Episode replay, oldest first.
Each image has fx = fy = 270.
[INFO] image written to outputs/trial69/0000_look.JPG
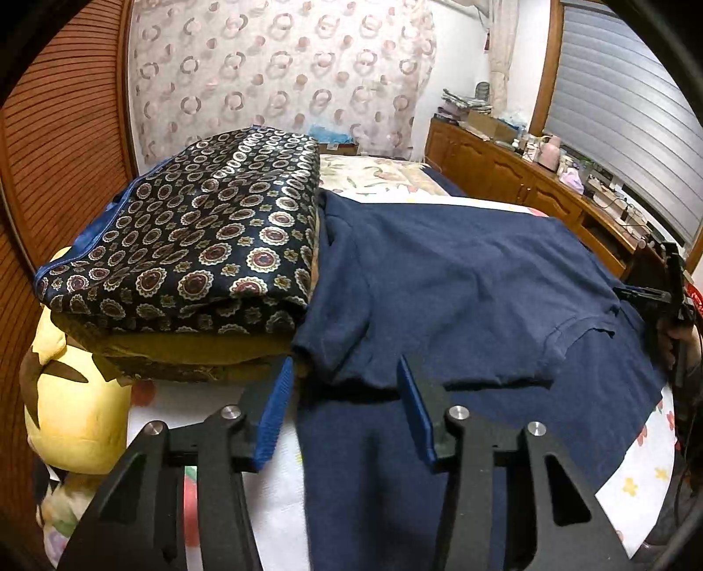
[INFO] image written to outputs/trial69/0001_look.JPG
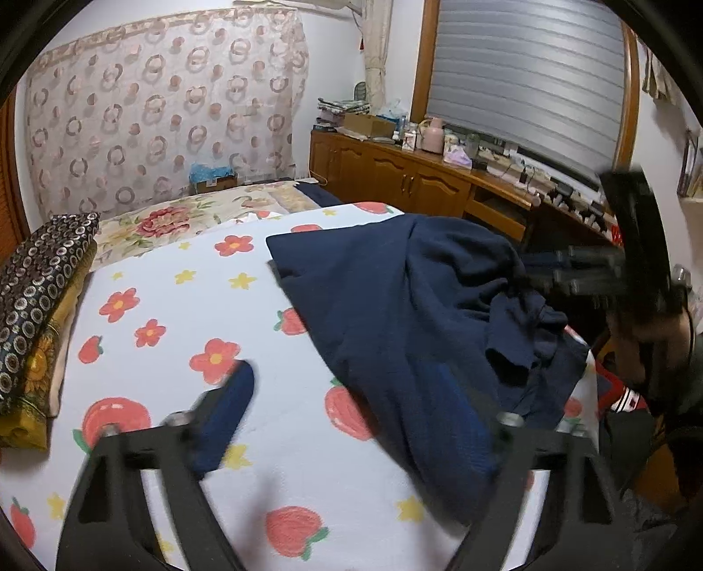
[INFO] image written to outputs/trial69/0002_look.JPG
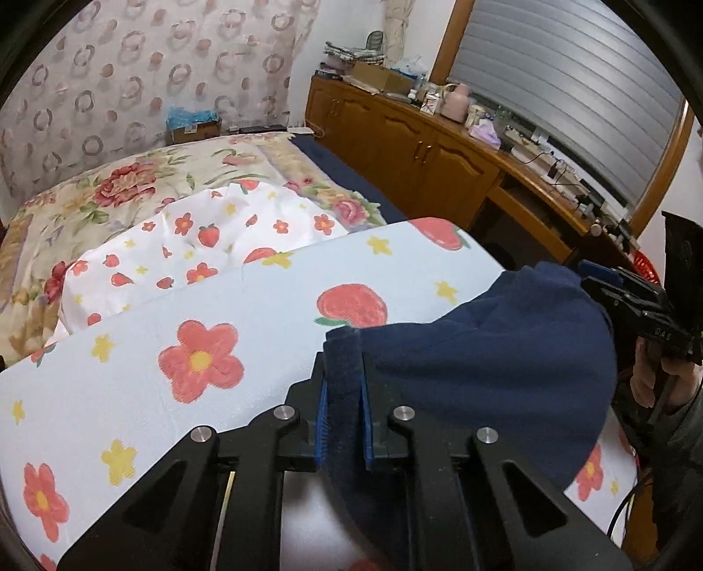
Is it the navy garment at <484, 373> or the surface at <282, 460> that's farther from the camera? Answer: navy garment at <484, 373>
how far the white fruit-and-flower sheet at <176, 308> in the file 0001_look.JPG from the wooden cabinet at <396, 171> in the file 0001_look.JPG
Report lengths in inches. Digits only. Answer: 60.2
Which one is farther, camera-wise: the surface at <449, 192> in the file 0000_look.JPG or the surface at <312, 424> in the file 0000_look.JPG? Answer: surface at <449, 192> in the file 0000_look.JPG
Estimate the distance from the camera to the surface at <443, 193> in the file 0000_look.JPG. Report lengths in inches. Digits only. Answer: 44.2
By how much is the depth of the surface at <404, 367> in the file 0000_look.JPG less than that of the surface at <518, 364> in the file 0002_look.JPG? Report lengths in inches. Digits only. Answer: 1.1
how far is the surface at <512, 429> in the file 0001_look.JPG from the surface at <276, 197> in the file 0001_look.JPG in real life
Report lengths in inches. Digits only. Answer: 51.9
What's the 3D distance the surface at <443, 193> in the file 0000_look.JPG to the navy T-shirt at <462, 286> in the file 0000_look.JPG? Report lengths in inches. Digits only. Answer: 41.8
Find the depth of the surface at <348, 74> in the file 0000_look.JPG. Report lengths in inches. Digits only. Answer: 58.6
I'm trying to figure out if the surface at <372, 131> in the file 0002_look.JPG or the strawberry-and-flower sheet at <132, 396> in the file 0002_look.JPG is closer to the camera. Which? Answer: strawberry-and-flower sheet at <132, 396> in the file 0002_look.JPG
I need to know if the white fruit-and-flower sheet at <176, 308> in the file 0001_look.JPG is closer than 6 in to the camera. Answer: No
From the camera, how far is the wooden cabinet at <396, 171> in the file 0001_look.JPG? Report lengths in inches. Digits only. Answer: 58.2
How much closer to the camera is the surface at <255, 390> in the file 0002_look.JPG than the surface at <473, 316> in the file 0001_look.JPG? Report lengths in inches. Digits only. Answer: 4.3
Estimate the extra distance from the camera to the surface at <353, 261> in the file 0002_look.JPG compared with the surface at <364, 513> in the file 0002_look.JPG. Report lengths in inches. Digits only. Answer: 5.0
